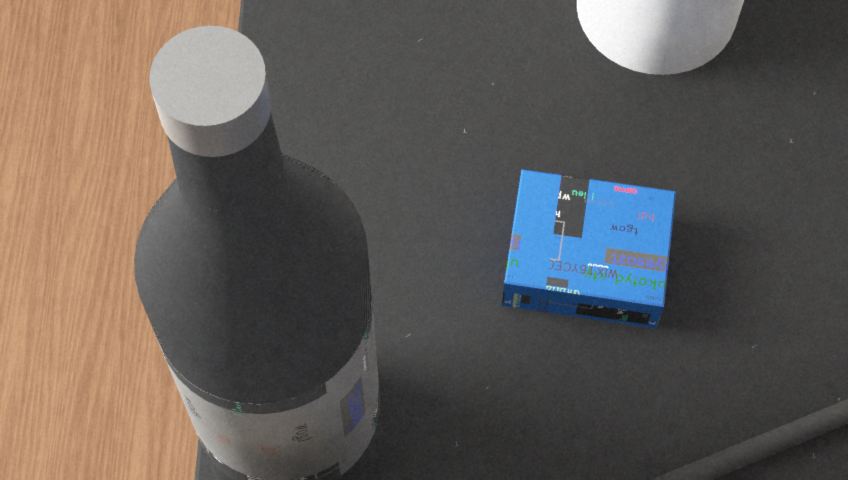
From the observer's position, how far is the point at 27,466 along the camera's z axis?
165.9cm

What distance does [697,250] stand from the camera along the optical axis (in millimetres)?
721

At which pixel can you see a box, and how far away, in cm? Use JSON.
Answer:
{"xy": [589, 249], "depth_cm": 69.2}

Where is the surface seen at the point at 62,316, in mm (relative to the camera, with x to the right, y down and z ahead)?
(-393, 83, 1729)

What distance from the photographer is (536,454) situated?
2.234ft

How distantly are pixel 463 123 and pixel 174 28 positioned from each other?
3.916ft

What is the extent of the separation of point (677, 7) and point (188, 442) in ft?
3.528

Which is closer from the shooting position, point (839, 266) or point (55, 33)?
point (839, 266)

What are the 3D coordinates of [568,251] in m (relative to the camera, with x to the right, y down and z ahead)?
(0.063, 0.005, 0.691)

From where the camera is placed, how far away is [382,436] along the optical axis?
26.94 inches

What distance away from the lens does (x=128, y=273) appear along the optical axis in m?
1.751

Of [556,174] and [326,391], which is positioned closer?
[326,391]

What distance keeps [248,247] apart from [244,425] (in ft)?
0.357

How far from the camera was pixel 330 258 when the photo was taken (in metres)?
0.493

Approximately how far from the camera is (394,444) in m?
0.683

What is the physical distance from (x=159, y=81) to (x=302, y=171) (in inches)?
3.42

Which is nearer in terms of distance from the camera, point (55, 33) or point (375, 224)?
point (375, 224)

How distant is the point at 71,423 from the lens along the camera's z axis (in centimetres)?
167.8
